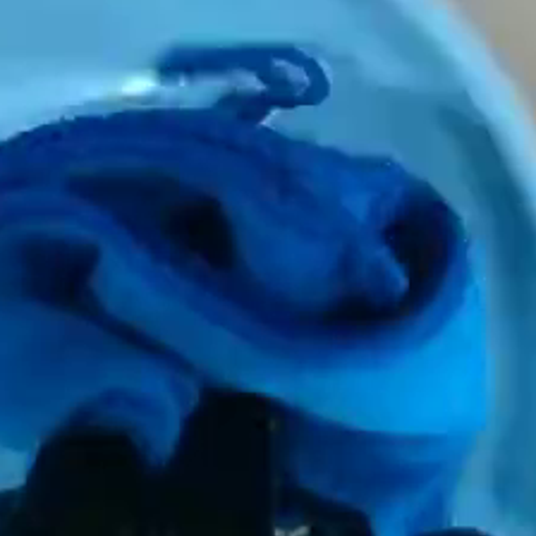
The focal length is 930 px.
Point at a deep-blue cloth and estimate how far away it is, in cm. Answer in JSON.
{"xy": [118, 262], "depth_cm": 13.9}
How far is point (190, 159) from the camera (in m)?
0.145
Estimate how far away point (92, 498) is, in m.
0.112
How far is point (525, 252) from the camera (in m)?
0.156
